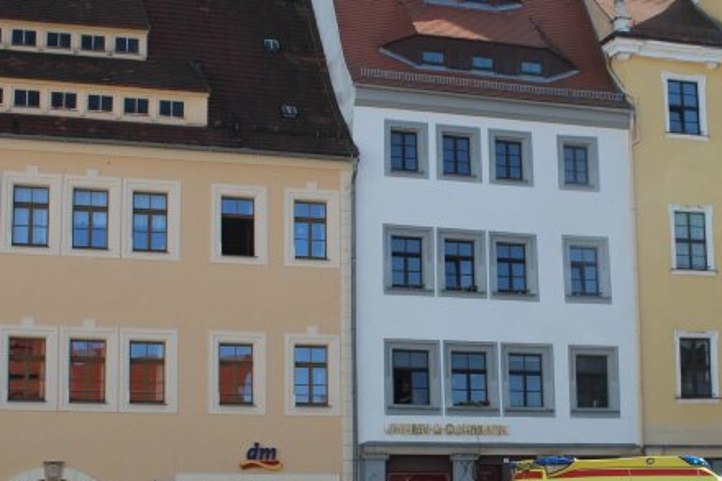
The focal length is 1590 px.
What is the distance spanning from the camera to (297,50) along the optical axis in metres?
36.0

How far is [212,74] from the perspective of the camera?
3433cm

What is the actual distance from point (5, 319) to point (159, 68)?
6226 millimetres

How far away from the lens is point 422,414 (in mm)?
32678

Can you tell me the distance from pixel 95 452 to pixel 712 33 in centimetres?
1709

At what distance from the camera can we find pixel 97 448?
31123 millimetres

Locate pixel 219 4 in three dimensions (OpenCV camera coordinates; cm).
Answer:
(-315, -530, 3654)

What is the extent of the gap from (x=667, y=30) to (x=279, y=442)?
43.5 ft

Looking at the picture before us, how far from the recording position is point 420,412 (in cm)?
3265

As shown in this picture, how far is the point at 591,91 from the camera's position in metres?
35.5

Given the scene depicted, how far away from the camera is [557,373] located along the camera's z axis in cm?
3380

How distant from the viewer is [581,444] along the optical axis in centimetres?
3373

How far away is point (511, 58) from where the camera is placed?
35.5 metres

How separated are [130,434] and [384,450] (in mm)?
5038

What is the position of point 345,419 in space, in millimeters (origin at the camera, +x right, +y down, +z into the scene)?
(-313, 3643, 32332)

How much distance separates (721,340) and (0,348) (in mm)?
15512

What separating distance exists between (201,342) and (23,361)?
3.41m

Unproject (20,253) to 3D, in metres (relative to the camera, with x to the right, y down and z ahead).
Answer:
(-6.56, 0.28, 31.58)
